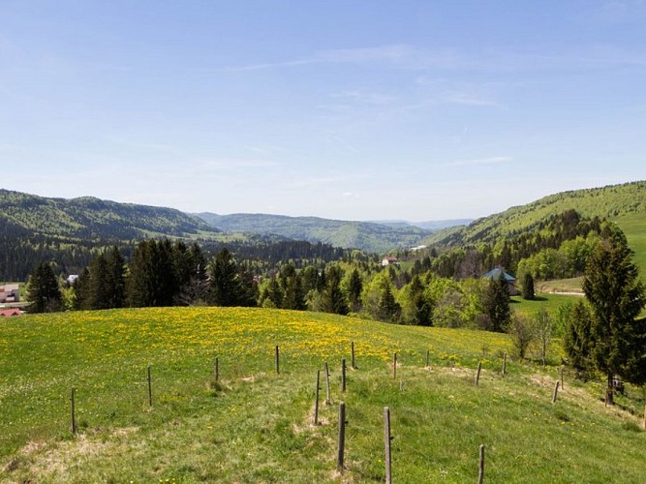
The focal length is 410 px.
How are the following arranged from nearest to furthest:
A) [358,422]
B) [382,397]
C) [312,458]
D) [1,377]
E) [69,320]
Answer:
[312,458], [358,422], [382,397], [1,377], [69,320]

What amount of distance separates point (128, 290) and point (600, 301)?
75.2m

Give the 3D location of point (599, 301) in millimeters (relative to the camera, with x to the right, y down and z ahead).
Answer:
(21497, 4673, 31822)

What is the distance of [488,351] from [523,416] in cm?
2956

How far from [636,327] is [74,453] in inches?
1429

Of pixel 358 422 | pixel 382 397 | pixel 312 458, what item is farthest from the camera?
pixel 382 397

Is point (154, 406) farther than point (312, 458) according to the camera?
Yes

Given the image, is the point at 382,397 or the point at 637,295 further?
the point at 637,295

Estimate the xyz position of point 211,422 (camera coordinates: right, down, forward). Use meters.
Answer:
(-4.88, 7.94, 18.29)

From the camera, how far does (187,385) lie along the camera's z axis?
79.3 feet

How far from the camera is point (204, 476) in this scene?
13192 millimetres

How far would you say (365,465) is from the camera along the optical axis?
13.8 m

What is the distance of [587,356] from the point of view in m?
33.8

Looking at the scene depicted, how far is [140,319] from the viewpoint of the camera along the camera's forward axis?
4889cm

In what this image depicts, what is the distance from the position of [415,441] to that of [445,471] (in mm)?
2098

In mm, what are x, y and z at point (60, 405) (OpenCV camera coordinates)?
(-14545, 9077, 23307)

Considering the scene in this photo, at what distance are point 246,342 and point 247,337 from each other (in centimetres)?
234

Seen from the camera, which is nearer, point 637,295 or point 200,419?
point 200,419

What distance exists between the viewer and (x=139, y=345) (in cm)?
3915

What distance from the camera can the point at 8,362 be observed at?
33216mm

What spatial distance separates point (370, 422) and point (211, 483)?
7.03 m

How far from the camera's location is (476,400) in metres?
21.7

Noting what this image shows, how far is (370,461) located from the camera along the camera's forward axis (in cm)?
1409
